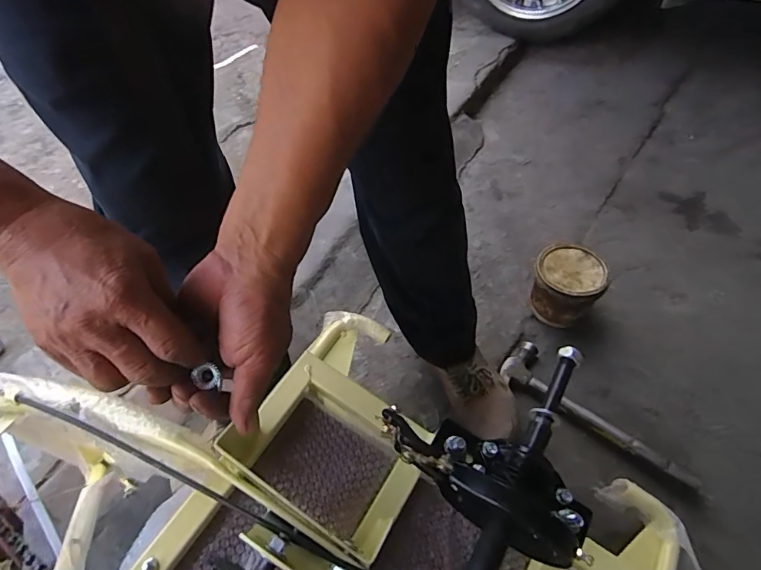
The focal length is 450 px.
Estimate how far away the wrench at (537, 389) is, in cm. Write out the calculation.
Edge pixels: (517, 343), (696, 490)
Physical span across the line of sight ~ 38.4 cm
Span in the image = sqrt((696 - 517)**2 + (490 - 343)**2) = 232 px
Distance from the camera = focal length * physical span / span in the image = 450 * 38.4 / 232 = 74.5 cm
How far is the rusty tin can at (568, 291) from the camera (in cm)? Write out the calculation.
Edge pixels: (567, 244), (567, 327)
Physical span across the line of sight ~ 15.7 cm
Span in the image = 327 - 244 = 83 px
Distance from the camera = focal length * physical span / span in the image = 450 * 15.7 / 83 = 85.1 cm
